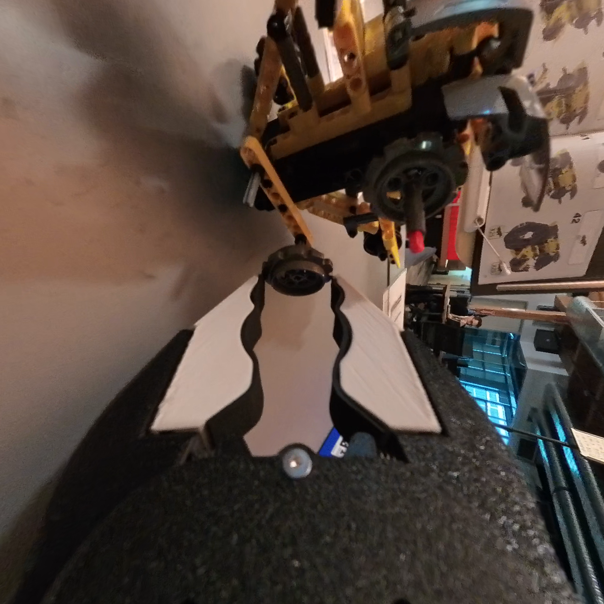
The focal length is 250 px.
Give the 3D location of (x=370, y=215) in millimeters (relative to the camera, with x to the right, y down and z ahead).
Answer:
(43, -54, 158)

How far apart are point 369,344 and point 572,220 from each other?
1.335ft

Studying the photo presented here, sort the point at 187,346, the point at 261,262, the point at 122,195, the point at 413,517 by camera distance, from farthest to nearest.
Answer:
the point at 261,262 > the point at 122,195 > the point at 187,346 > the point at 413,517

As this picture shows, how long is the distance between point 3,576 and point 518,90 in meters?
0.238

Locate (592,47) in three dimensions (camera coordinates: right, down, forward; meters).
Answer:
(0.310, -0.271, 0.270)

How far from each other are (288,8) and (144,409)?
14.1 centimetres

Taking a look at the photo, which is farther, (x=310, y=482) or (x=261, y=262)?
(x=261, y=262)

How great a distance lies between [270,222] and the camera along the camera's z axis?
19.3cm

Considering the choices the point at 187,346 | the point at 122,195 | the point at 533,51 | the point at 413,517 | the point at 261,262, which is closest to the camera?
the point at 413,517

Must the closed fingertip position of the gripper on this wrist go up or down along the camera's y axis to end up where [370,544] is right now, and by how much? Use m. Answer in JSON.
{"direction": "down", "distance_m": 0.054}

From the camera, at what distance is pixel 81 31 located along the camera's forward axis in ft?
0.305

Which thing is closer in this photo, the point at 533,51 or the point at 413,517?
the point at 413,517

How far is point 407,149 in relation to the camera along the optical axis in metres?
0.092

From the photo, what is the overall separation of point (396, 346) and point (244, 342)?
0.173 ft

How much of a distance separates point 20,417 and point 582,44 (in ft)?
1.773

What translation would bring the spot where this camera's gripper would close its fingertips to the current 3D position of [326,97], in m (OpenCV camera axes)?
(0.011, -0.077, -0.040)

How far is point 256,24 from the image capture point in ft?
0.531

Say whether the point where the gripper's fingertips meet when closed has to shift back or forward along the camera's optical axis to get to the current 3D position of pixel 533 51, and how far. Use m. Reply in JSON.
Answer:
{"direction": "forward", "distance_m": 0.126}

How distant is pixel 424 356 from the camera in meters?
0.083

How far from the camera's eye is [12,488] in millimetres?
90

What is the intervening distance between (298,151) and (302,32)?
41 mm

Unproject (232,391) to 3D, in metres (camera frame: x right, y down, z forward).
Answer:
(-0.019, 0.025, 0.071)

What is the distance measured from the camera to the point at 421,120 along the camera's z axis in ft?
0.339

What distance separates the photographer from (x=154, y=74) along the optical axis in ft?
0.378

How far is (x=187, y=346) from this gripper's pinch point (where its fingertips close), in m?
0.083

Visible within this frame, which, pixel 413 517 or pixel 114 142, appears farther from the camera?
pixel 114 142

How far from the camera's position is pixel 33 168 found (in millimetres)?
86
